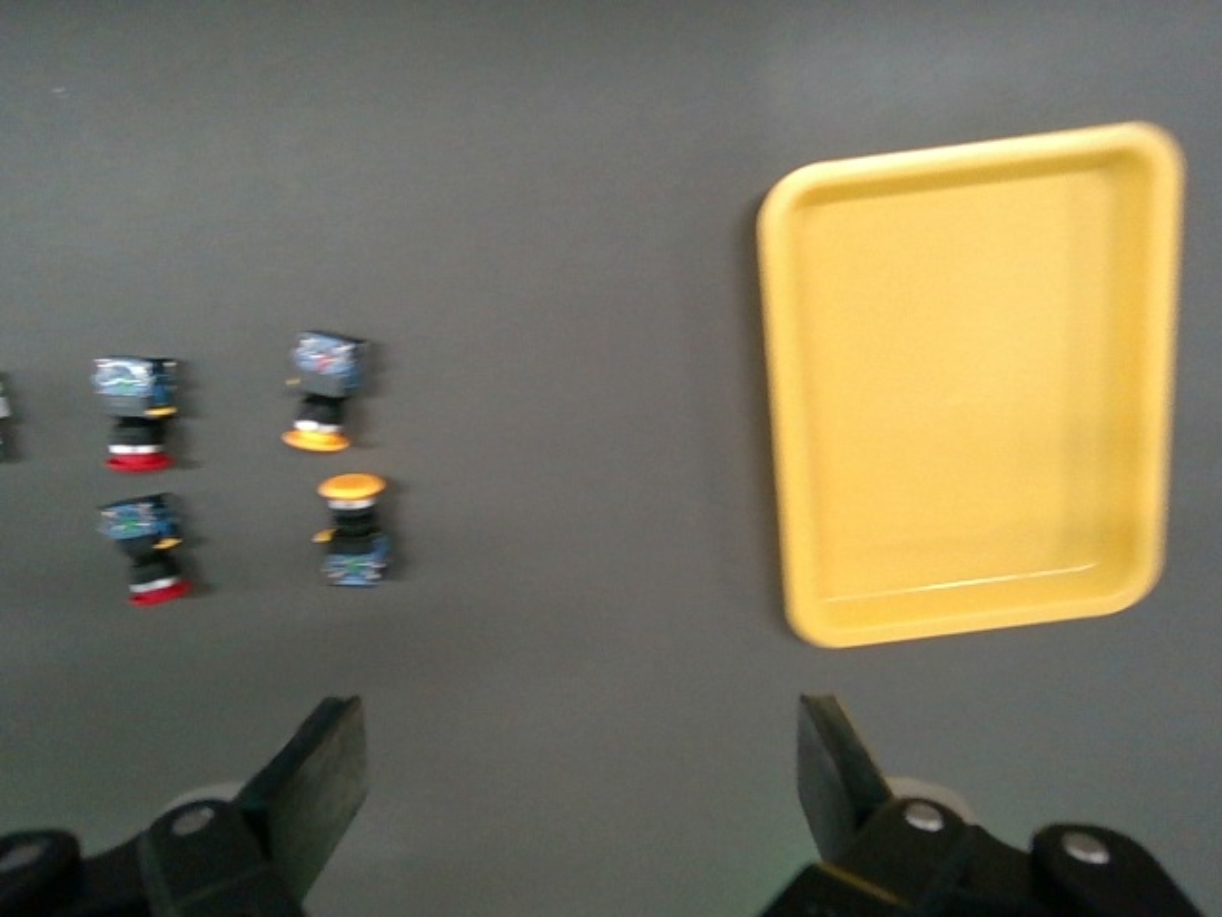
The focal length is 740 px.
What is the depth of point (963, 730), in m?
0.59
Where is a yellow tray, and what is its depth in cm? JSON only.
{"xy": [969, 300], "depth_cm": 50.0}
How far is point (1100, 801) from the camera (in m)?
0.60
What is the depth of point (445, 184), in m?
0.49
